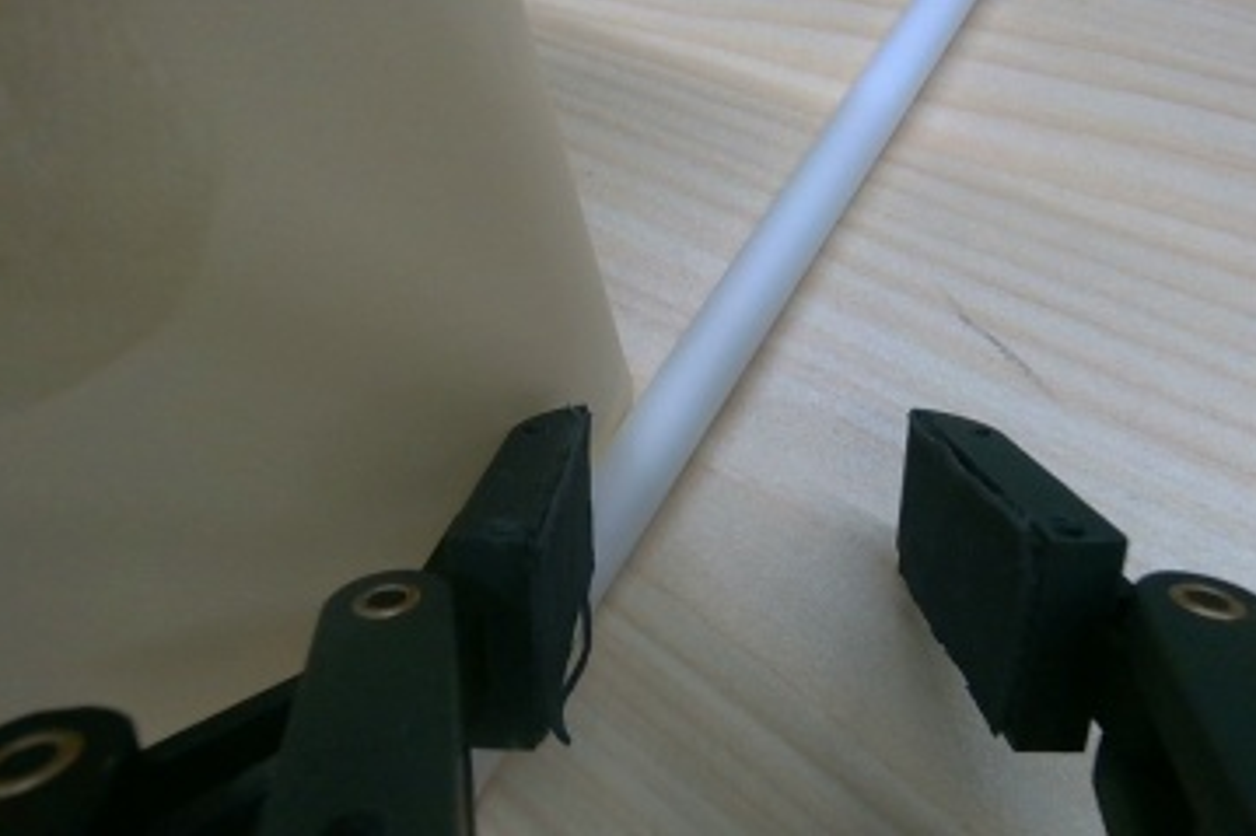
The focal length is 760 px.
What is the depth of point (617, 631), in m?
0.116
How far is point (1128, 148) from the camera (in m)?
0.145
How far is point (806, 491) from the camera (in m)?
0.122
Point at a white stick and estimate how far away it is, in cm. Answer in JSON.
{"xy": [683, 397], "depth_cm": 12.8}
